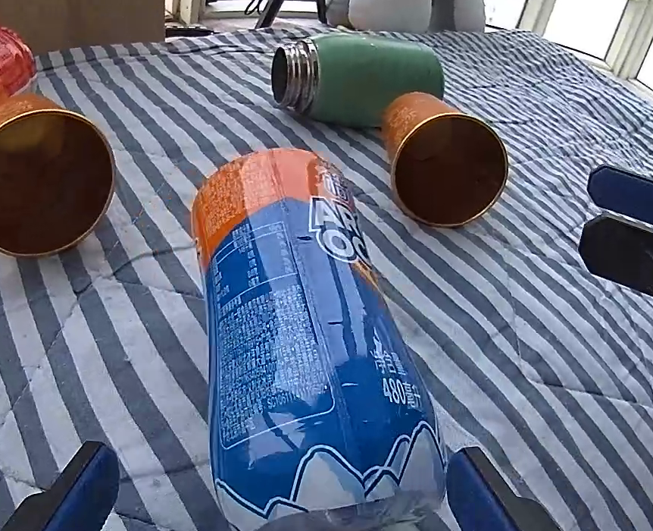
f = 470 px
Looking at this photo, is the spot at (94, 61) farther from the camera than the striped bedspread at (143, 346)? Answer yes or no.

Yes

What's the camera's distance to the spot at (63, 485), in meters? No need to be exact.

0.08 m

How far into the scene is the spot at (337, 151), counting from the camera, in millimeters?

325 mm

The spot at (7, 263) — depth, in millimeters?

188 mm

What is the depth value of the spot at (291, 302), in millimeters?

122 mm

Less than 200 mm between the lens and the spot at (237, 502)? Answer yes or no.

Yes

